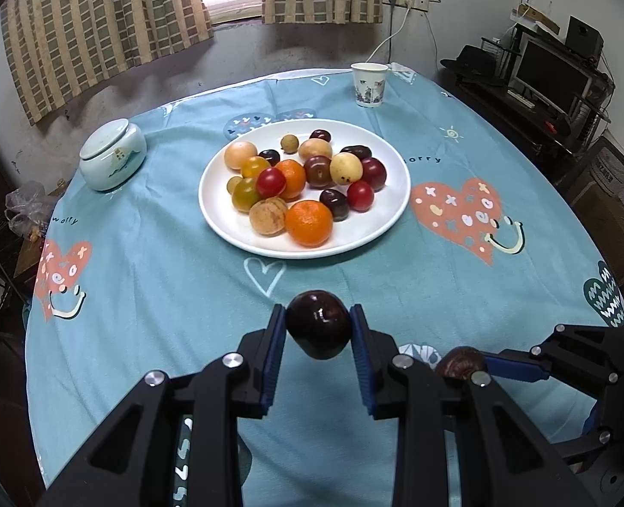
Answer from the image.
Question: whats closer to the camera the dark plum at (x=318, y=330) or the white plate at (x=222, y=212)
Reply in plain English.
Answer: The dark plum is in front.

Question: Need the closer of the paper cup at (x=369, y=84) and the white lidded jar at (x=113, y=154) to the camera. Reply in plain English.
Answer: That's the white lidded jar.

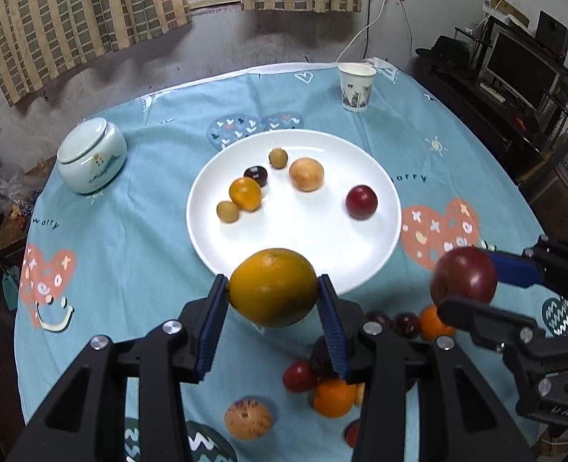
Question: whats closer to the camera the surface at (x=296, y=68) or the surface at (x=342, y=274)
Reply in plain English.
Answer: The surface at (x=342, y=274) is in front.

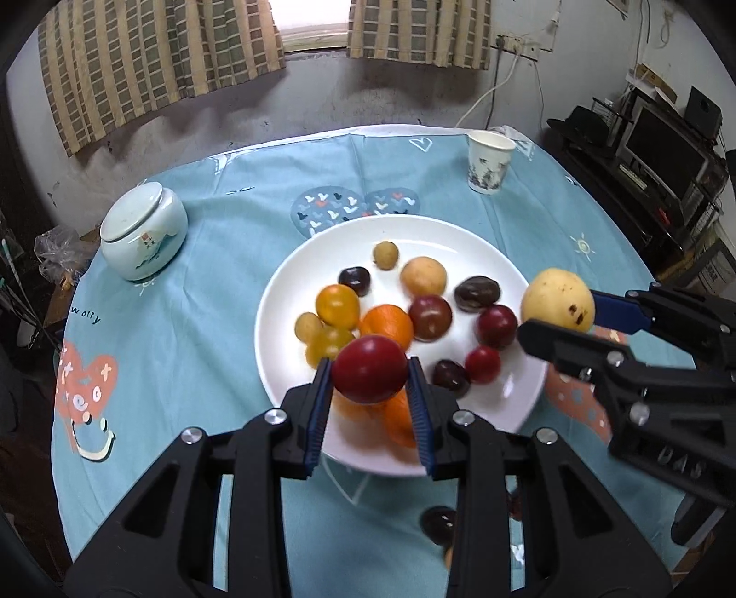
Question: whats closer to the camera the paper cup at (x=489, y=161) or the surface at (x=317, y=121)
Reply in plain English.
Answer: The paper cup at (x=489, y=161) is in front.

